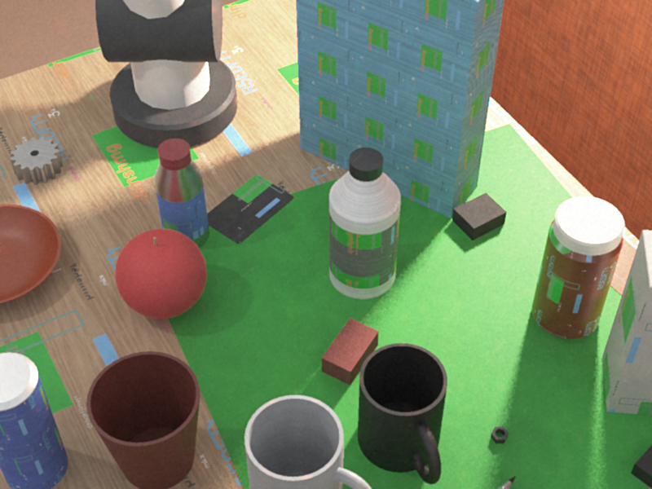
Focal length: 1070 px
Operator: I'd like the distance from the camera to the block near (479, 216).
Robot: 1068 millimeters
Operator: What's the distance to the card near (248, 209) from the camera position?
Robot: 1100 millimeters
Operator: Distance of point (320, 483) from the lens?
Robot: 778 millimeters
Operator: Could you estimate how far the bottle near (181, 191) is from the camera?
Robot: 1002 millimeters
